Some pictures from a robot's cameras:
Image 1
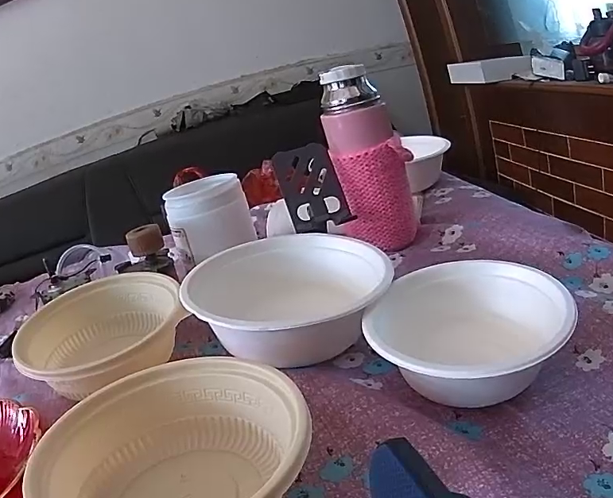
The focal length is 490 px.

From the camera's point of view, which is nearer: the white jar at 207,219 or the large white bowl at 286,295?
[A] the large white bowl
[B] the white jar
[A] the large white bowl
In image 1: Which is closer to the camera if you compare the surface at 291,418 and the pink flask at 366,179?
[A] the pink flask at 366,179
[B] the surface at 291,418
[B] the surface at 291,418
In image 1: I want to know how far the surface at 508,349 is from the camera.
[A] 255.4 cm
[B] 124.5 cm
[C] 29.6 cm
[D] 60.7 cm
[C] 29.6 cm
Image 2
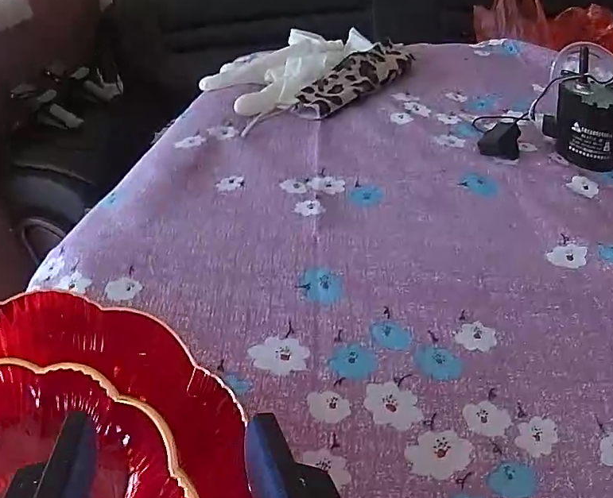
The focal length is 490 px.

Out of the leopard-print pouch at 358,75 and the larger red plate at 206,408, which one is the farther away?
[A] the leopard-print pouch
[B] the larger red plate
[A] the leopard-print pouch
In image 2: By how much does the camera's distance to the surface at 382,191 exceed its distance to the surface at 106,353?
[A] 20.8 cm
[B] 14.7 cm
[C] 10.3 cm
[B] 14.7 cm
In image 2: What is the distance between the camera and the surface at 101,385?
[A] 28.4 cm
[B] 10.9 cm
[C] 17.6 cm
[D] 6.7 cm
[C] 17.6 cm
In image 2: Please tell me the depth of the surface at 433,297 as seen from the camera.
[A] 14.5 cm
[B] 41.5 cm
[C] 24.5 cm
[C] 24.5 cm
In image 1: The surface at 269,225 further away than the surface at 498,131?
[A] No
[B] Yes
[A] No
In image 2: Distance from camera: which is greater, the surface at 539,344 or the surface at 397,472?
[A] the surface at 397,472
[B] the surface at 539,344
[B] the surface at 539,344
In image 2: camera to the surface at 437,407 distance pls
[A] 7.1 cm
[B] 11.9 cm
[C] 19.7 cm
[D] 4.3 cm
[C] 19.7 cm
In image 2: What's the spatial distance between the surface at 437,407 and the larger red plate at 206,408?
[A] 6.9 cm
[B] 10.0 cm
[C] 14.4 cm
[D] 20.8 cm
[B] 10.0 cm
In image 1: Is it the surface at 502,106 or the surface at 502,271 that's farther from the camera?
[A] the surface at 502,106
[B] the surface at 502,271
[A] the surface at 502,106
